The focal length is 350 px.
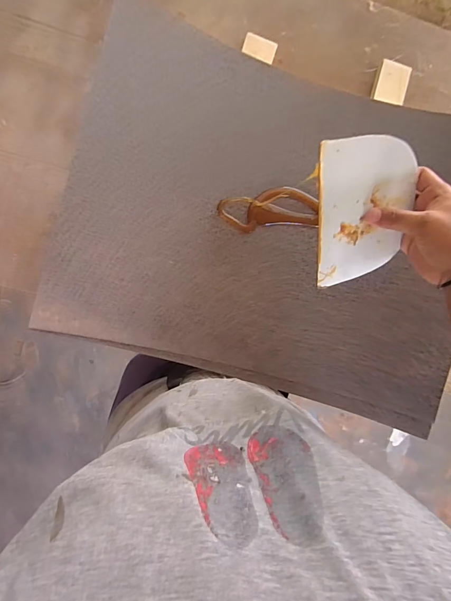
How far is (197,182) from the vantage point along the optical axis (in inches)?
18.33

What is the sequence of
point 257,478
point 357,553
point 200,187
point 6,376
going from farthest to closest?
point 6,376, point 200,187, point 257,478, point 357,553

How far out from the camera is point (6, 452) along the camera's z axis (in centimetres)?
131.9

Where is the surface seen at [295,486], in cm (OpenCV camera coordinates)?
(4.9, 13.1, 24.9)

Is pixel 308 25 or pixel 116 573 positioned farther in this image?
pixel 308 25

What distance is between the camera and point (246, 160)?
482 millimetres

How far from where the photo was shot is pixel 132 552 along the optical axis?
7.63 inches

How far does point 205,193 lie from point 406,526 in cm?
40.1

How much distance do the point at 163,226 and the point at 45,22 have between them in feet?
1.26

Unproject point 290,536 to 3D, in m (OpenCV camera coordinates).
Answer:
(0.039, 0.141, 0.211)

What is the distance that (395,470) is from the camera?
5.056 feet

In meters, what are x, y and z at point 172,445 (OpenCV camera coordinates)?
(-0.043, 0.118, 0.288)

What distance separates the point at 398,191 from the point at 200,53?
30.5 centimetres

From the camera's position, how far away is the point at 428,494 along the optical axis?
1508mm

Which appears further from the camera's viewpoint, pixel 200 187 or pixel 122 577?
pixel 200 187

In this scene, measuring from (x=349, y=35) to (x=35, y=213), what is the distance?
575 millimetres

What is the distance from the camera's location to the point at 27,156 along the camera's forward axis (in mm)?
546

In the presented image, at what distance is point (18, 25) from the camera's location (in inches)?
20.92

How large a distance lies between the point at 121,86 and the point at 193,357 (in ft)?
1.13

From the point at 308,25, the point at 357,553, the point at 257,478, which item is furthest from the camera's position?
the point at 308,25

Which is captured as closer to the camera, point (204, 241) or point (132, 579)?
point (132, 579)

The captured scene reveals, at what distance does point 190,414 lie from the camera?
35.5cm

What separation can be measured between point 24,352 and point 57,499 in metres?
1.25
